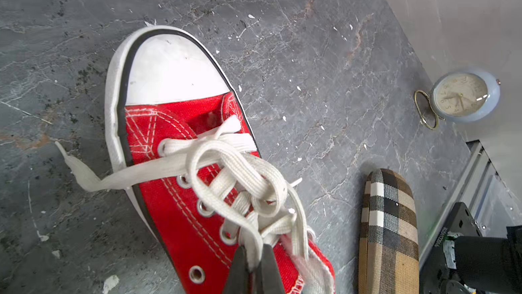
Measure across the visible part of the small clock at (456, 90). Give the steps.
True span ~ 8.4 cm
Edge pixels: (451, 72), (465, 122)
Span in the image = sqrt((465 - 451)**2 + (122 - 72)**2) = 52 px
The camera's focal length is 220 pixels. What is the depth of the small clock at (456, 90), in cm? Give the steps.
Distance from the camera = focal length * true span / span in the image = 220 * 8.4 / 52 = 35.5 cm
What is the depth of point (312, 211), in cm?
24.5
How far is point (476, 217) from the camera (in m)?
0.398
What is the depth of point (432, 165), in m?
0.386
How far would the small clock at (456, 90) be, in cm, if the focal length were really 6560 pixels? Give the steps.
Distance from the camera = focal length * true span / span in the image = 6560 * 8.4 / 52 = 1059.7 cm
